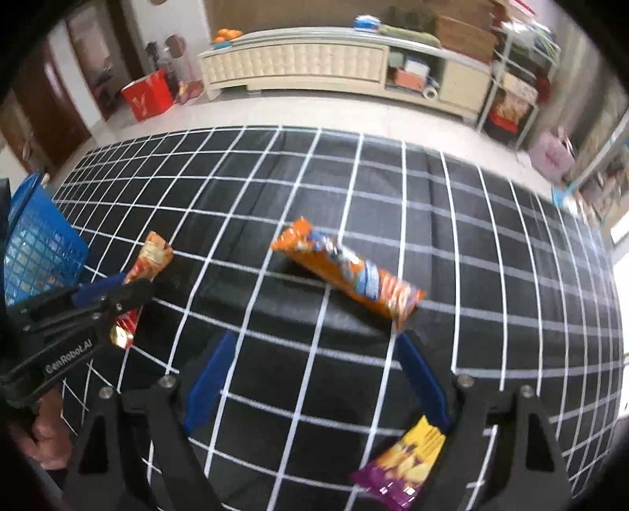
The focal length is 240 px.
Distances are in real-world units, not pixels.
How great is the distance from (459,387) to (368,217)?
0.158m

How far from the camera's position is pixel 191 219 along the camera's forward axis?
207 mm

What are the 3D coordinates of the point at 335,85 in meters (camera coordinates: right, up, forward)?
(0.112, 1.027, 1.073)

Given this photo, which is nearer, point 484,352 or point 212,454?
point 212,454

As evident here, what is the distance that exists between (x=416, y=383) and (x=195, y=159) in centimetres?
31.2

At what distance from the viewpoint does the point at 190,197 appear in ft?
0.724

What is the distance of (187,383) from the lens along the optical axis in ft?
0.225

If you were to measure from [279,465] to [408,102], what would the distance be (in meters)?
1.588

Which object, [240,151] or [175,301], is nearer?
[175,301]

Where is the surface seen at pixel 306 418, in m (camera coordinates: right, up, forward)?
(-0.006, -0.096, 0.133)

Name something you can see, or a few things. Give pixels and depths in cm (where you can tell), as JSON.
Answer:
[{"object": "long orange snack pack", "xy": [346, 271], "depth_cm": 15.1}, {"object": "red box", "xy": [147, 96], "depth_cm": 110.9}, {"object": "basket", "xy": [39, 244]}, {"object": "cream cabinet", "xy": [315, 63], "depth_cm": 96.3}]

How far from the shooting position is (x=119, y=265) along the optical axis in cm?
18.9

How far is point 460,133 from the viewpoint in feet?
3.181

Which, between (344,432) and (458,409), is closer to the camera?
(458,409)

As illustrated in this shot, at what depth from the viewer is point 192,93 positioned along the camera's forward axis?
1343 millimetres

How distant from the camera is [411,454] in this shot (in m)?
0.108

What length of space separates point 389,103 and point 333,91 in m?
0.346

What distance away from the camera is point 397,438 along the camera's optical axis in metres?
0.122
